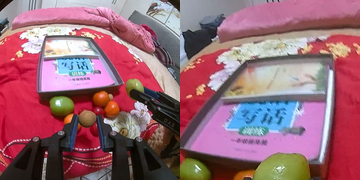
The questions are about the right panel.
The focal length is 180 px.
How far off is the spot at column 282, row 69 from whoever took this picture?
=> ~16.2 in
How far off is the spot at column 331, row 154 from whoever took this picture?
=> ~7.7 in
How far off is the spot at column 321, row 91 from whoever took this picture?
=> ~11.4 in
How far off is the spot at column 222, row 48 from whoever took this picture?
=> ~32.1 in
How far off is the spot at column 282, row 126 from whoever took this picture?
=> ~10.2 in
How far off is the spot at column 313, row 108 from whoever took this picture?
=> ~11.0 in
